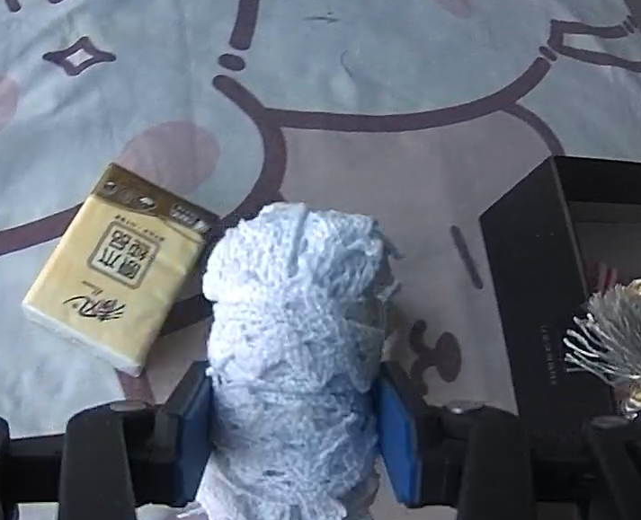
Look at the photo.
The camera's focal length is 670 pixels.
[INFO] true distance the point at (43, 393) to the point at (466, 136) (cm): 26.5
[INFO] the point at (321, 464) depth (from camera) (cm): 13.3
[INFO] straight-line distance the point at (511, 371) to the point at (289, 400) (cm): 22.4
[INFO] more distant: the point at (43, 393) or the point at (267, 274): point at (43, 393)
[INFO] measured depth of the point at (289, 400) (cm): 13.2
